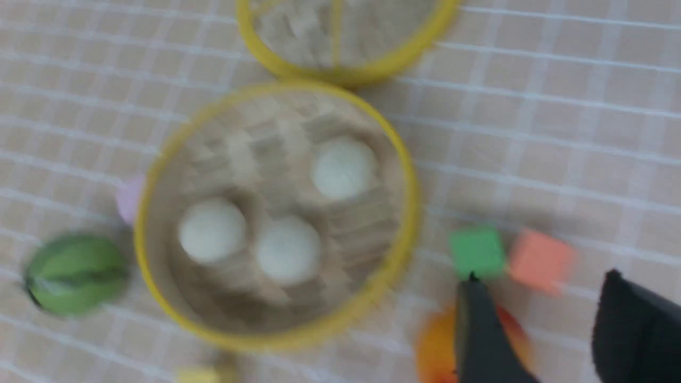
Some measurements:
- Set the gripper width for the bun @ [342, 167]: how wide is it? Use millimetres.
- 52 mm
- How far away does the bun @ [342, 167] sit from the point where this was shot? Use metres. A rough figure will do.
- 0.37 m
